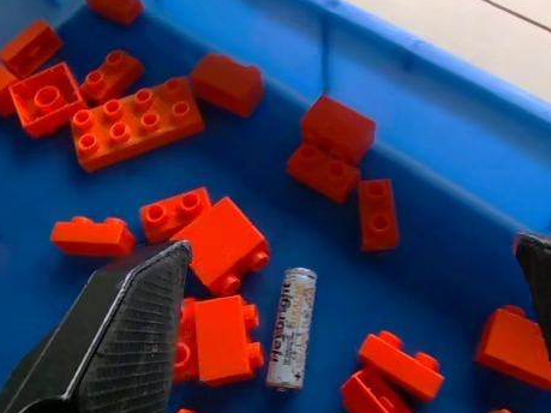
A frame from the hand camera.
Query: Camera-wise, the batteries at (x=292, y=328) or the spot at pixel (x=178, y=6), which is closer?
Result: the batteries at (x=292, y=328)
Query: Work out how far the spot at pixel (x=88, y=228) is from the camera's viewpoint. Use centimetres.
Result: 20.5 centimetres
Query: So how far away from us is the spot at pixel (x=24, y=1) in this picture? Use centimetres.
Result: 26.7 centimetres
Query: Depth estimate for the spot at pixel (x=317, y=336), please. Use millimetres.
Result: 180 millimetres
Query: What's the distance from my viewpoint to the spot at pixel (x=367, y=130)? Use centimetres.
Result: 20.7 centimetres
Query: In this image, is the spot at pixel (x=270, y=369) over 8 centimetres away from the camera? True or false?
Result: true
